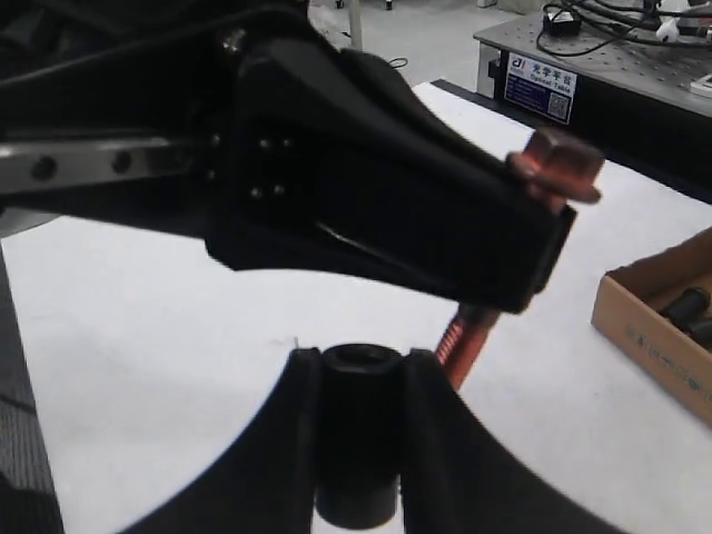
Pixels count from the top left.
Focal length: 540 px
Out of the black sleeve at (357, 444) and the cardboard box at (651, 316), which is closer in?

The black sleeve.

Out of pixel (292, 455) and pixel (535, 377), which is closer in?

Pixel (292, 455).

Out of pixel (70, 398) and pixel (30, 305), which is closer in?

Pixel (70, 398).

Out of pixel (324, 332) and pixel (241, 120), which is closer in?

Pixel (241, 120).

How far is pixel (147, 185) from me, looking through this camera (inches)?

4.9 inches.

